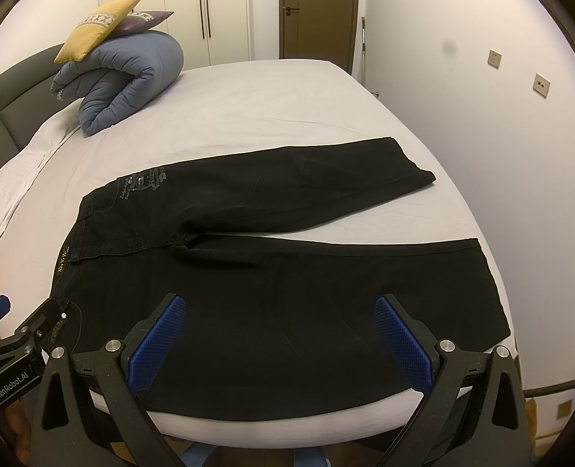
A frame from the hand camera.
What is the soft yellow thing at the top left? It is a yellow cushion.
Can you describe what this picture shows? A robot's grippers with blue pads are over a bed where a black garment is spread out on a pale sheet, with bedding and cushions piled at the far left.
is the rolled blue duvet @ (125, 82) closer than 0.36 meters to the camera no
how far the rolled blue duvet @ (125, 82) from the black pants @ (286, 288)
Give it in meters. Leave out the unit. 1.110
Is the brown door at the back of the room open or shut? The brown door is shut.
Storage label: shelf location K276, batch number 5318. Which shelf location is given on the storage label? The shelf location is K276.
